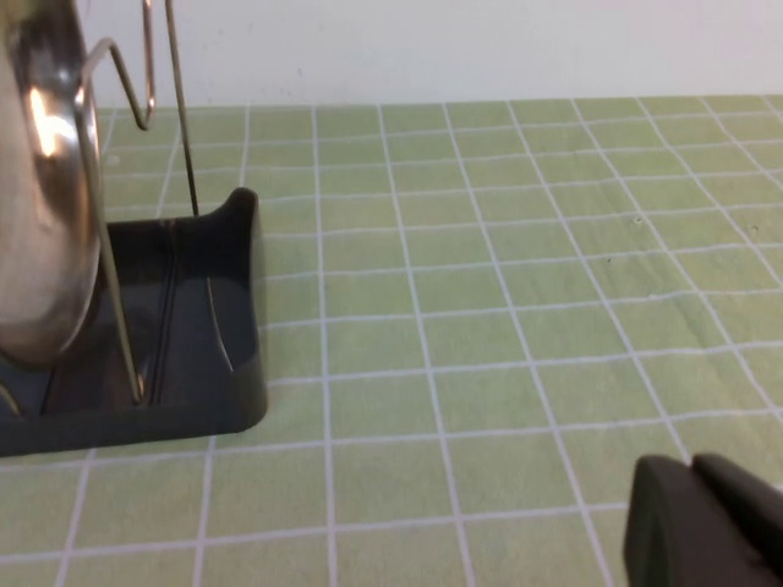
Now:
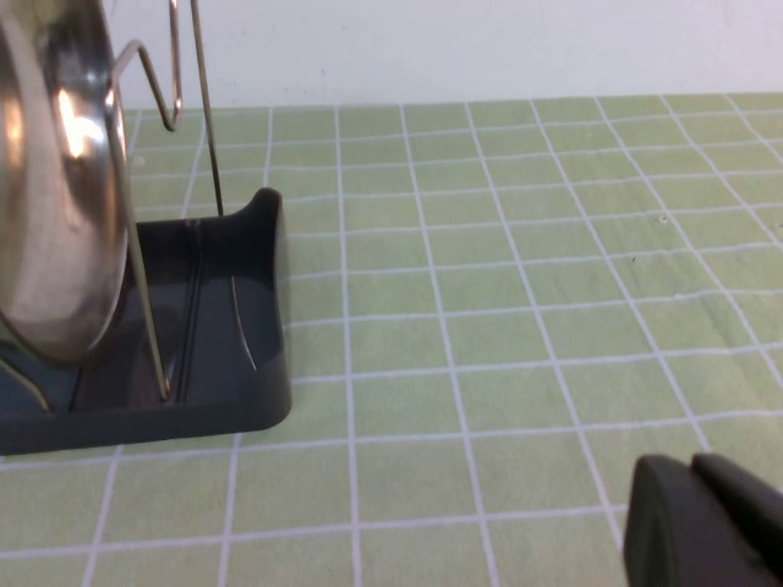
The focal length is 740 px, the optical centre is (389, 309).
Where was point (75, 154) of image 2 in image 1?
[47, 153]
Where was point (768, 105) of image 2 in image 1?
[742, 108]
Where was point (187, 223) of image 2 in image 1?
[162, 223]
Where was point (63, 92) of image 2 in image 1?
[34, 90]
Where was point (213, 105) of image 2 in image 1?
[188, 104]
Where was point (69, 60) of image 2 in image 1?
[41, 58]
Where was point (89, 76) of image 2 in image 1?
[62, 74]
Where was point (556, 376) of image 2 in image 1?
[532, 376]
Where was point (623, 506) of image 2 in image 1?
[600, 506]
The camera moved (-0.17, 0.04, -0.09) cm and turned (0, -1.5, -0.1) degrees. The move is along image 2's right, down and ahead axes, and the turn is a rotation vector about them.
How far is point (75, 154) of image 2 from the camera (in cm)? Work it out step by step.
Same point in image 1: (47, 153)
Lens distortion: small
With the camera's turn undone = (47, 153) rotated by (0, 1.5, 0.1) degrees = (71, 154)
Shift in x = 71 - 75 = -4 px, too small to triangulate
Depth by eye ≈ 33.2 cm
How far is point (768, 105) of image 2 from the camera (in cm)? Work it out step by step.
Same point in image 1: (742, 108)
Lens distortion: small
With the camera's turn undone = (742, 108) rotated by (0, 1.5, 0.1) degrees = (766, 106)
Shift in x = 766 - 768 = -2 px, too small to triangulate
Depth by eye ≈ 56.5 cm
